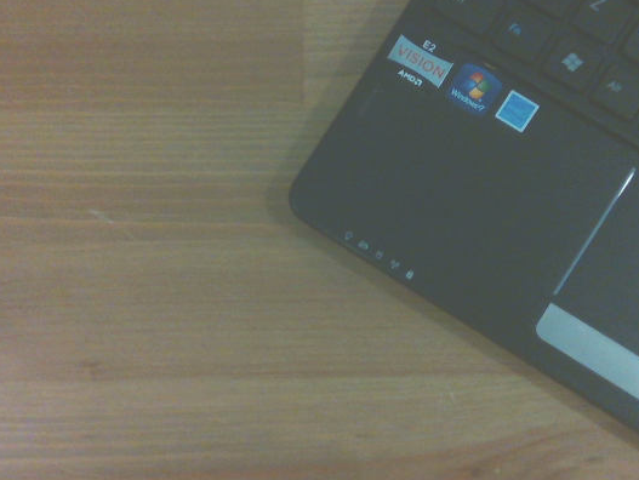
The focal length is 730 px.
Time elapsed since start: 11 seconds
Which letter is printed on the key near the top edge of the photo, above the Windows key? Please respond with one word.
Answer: Z
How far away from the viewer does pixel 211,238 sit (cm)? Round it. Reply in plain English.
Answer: Seen from the camera, pixel 211,238 lies at a depth of 25 centimetres.
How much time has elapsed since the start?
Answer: 11 seconds
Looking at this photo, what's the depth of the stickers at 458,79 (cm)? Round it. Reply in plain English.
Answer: From the look of it, the stickers at 458,79 are 24 centimetres from the camera.
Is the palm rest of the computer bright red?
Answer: No, it is dark grey.
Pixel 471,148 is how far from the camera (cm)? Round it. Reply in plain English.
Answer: In this image, the depth of pixel 471,148 is roughly 23 centimetres.
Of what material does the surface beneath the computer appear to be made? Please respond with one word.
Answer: Wood
